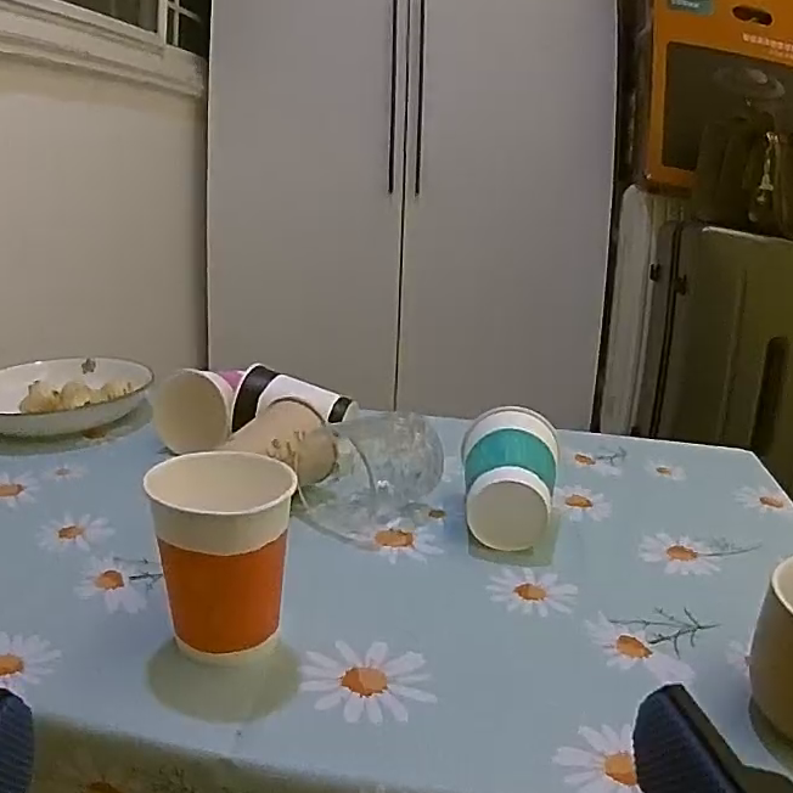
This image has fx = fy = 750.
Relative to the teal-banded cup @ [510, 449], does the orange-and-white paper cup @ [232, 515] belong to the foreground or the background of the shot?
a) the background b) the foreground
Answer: b
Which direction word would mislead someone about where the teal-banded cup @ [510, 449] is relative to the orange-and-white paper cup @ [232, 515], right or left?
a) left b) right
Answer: a
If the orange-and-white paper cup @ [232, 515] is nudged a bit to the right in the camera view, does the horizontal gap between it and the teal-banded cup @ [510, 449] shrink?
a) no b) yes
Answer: b
